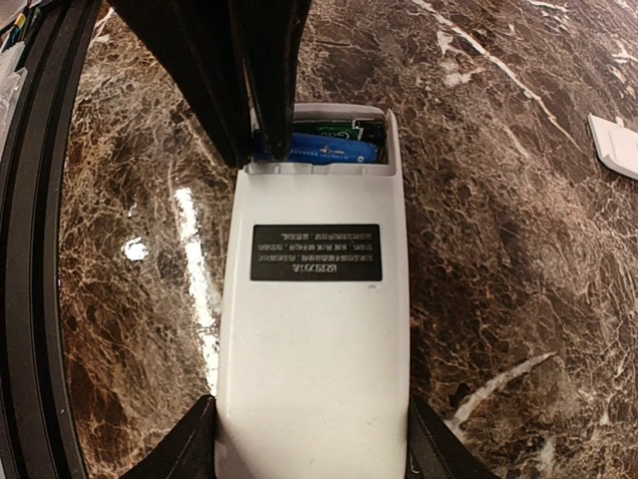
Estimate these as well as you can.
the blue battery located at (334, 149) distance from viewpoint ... 4 inches.
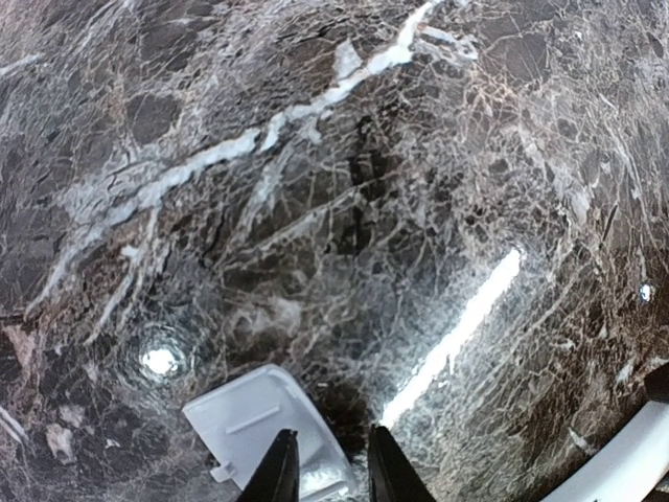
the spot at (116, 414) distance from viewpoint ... 4 inches.
